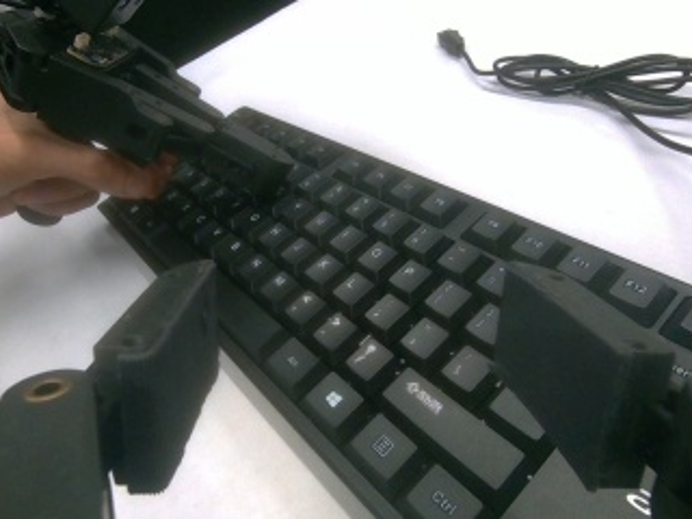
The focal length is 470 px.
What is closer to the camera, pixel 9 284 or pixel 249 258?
pixel 249 258

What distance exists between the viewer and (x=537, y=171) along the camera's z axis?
254 millimetres

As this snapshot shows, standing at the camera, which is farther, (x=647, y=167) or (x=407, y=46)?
(x=407, y=46)

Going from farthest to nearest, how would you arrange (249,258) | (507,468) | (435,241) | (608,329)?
(249,258) > (435,241) > (507,468) > (608,329)

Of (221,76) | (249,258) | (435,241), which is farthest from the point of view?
(221,76)

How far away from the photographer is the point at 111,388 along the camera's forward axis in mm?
65

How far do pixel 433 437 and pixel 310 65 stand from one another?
35.2 centimetres

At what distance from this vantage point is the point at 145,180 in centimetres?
24.1

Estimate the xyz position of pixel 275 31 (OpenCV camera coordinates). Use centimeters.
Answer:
(-7.6, -24.4, 49.8)

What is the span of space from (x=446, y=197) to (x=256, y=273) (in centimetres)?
9.4

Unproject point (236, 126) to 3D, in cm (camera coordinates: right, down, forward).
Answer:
(-5.7, -6.9, 23.9)

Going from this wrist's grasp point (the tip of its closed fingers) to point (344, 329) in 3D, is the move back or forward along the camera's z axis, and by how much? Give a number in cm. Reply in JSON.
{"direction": "forward", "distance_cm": 6.9}

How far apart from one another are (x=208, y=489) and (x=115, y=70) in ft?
0.619

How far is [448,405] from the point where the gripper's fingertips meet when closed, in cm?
6.6

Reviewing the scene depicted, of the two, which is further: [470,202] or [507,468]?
[470,202]

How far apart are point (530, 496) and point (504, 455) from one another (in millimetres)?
12

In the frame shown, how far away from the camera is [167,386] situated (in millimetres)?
68

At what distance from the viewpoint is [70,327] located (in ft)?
0.810

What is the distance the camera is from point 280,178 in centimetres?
24.5

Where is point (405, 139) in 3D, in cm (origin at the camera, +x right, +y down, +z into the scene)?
(3.7, -7.6, 30.1)

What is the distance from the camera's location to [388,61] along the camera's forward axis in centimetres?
38.5

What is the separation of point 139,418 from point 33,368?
0.707 ft

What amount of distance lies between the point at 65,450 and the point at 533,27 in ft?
1.366

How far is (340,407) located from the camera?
6.34 inches

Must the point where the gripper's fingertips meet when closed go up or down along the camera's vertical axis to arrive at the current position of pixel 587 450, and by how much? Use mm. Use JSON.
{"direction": "down", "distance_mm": 23}

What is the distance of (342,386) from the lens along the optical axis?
0.548 feet

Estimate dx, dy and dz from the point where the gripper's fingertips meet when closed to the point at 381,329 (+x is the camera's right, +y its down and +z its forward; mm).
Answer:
(12, 20, 66)
